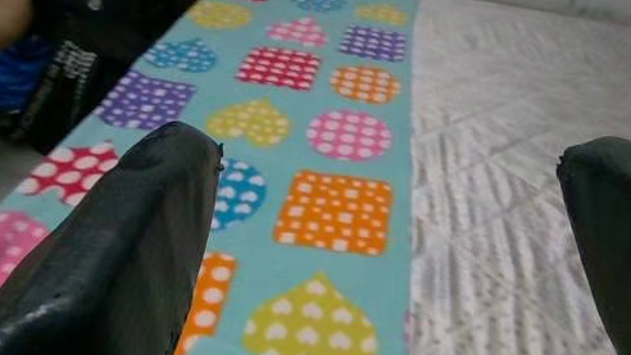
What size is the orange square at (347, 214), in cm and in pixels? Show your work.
True size ~ 13.4 cm
Edge pixels: (283, 205), (388, 220)
Size in the image = sqrt((388 - 283)**2 + (220 - 205)**2) = 106 px
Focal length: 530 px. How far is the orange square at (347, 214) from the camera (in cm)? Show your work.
Depth = focal length * true size / size in the image = 530 * 13.4 / 106 = 67.0 cm
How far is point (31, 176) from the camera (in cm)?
65.3
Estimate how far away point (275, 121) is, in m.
0.818
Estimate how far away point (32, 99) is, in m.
1.223
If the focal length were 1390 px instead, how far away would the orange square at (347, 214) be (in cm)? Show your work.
Depth = focal length * true size / size in the image = 1390 * 13.4 / 106 = 175.7 cm
